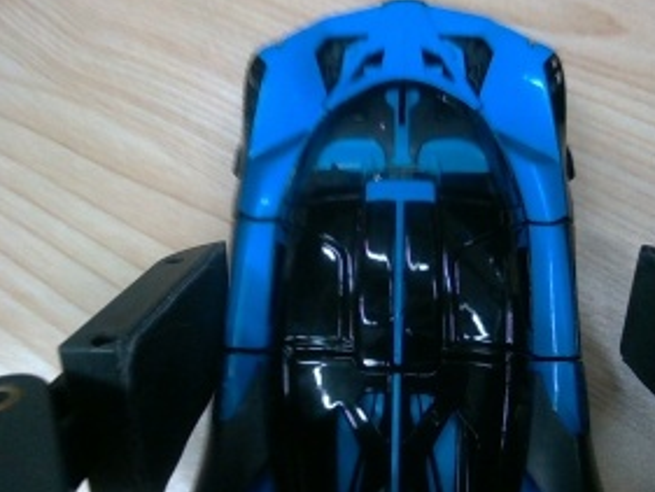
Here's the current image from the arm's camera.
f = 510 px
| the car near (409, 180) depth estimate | 0.08 metres |
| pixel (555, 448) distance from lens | 0.07 metres |
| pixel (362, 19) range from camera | 0.09 metres |
